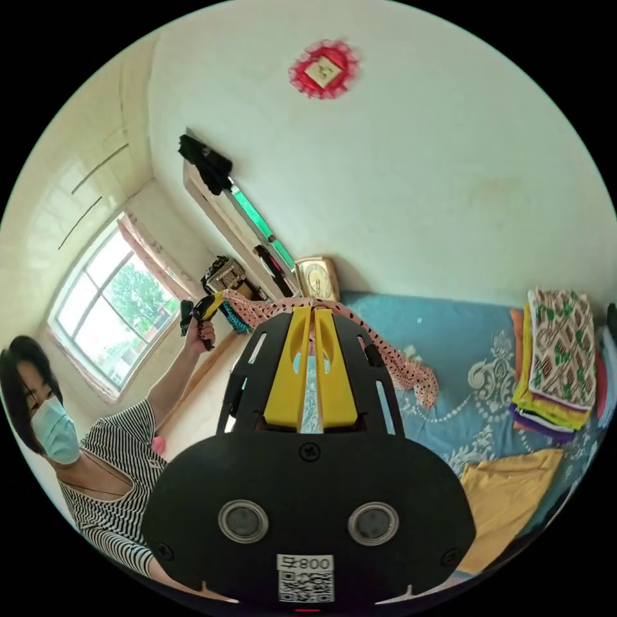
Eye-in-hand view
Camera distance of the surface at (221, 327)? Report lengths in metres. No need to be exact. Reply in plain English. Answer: The surface at (221, 327) lies at roughly 3.22 metres from the camera.
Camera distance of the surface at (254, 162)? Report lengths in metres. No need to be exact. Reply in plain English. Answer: The surface at (254, 162) lies at roughly 0.79 metres from the camera.
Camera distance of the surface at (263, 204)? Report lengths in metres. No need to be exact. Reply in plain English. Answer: The surface at (263, 204) lies at roughly 1.07 metres from the camera.
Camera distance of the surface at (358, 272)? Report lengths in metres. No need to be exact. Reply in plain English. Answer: The surface at (358, 272) lies at roughly 1.02 metres from the camera.
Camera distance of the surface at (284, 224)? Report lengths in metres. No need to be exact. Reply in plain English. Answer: The surface at (284, 224) lies at roughly 1.12 metres from the camera.
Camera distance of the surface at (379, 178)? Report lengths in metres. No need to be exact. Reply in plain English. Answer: The surface at (379, 178) lies at roughly 0.53 metres from the camera.
